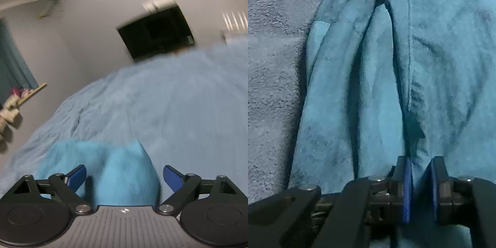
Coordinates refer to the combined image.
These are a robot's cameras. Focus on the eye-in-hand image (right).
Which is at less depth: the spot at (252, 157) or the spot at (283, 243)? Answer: spot at (283, 243)
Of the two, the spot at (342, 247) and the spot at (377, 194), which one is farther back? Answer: spot at (377, 194)
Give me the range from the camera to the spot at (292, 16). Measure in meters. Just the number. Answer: 0.243
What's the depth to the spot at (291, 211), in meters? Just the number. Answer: 0.085
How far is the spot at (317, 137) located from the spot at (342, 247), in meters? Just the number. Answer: 0.108
